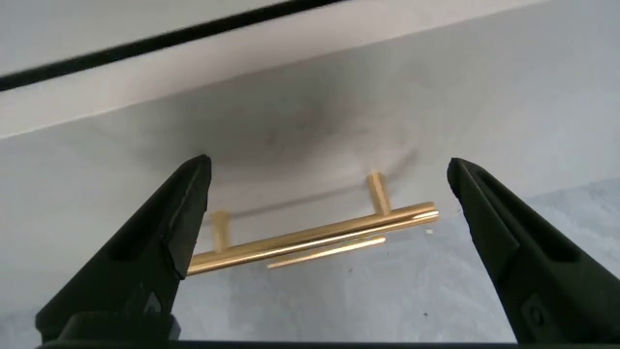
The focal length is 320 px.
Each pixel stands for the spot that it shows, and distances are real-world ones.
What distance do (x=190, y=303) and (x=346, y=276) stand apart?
0.32m

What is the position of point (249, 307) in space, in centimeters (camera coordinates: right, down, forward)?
(-11.2, 25.2, 60.6)

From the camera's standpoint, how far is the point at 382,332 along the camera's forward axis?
0.56 meters

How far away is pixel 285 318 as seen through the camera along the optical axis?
58.8cm

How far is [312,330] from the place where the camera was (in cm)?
57.4

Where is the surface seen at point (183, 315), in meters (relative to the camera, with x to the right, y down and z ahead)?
(-0.244, 0.274, 0.621)

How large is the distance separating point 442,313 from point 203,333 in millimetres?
440

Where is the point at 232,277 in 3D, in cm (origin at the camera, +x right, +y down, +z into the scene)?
(-14.9, 20.3, 63.2)

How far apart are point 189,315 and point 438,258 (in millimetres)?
491

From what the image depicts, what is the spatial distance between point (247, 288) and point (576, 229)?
24.31 inches

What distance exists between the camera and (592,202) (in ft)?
1.86

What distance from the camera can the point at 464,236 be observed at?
0.58 metres

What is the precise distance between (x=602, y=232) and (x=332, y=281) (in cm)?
48.7

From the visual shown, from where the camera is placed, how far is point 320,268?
60.5 cm

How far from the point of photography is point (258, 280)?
620mm

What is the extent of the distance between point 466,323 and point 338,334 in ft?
0.73

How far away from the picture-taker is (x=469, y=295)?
1.812 feet

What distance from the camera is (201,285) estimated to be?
640mm
